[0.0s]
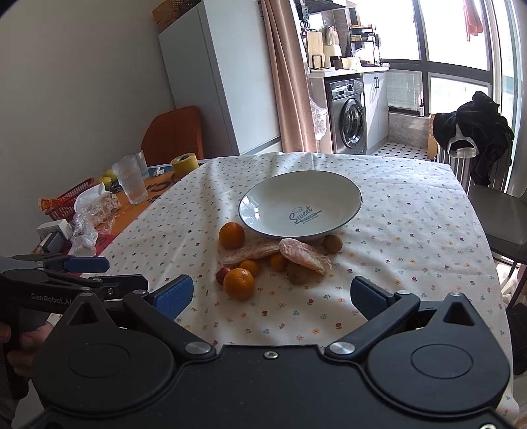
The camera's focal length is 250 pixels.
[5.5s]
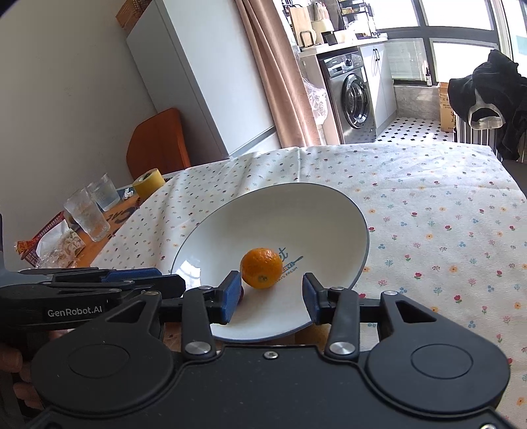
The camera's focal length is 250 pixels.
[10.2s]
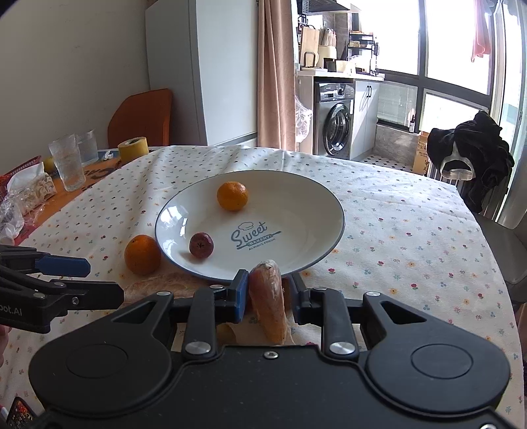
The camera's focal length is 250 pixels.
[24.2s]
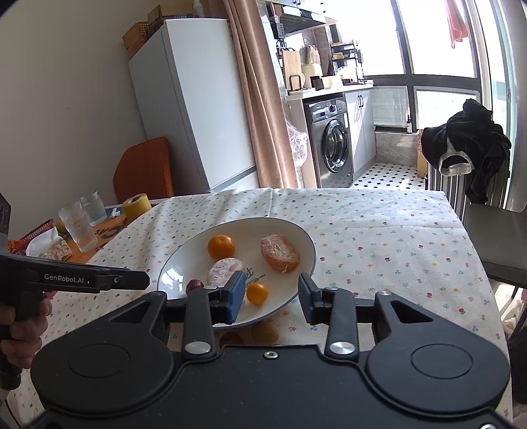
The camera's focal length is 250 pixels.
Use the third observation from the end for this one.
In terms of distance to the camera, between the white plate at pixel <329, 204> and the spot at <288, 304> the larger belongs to the white plate at pixel <329, 204>.
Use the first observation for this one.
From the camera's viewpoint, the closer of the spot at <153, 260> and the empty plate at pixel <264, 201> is the spot at <153, 260>.
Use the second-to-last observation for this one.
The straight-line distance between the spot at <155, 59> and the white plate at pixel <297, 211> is 1307 millimetres.
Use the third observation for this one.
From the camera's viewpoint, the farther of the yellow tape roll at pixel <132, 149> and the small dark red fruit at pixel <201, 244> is the yellow tape roll.
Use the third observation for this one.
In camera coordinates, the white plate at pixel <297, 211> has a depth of 310 millimetres.
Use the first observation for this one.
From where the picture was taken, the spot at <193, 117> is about 1214 millimetres away.
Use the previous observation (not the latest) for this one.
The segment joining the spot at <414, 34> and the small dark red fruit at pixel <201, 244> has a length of 2938 millimetres.
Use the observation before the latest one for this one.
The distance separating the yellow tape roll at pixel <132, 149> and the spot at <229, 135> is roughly 676 millimetres.
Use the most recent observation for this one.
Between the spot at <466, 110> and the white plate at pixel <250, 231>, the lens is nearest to the white plate at pixel <250, 231>.
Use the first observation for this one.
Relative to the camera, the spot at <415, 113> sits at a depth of 2309 millimetres.
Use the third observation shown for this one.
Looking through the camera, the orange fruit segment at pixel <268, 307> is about 118 millimetres away.
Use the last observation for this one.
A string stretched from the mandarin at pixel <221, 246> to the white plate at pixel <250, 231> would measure 56 millimetres.
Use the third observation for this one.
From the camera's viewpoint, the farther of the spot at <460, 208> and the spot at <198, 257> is the spot at <460, 208>.
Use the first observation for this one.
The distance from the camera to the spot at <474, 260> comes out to 263 millimetres.
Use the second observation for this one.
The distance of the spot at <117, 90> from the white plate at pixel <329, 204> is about 1414 millimetres.
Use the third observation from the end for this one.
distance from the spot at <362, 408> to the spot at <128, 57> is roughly 1624 millimetres
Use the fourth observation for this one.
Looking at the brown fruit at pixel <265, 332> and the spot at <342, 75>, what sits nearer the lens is the brown fruit at pixel <265, 332>.
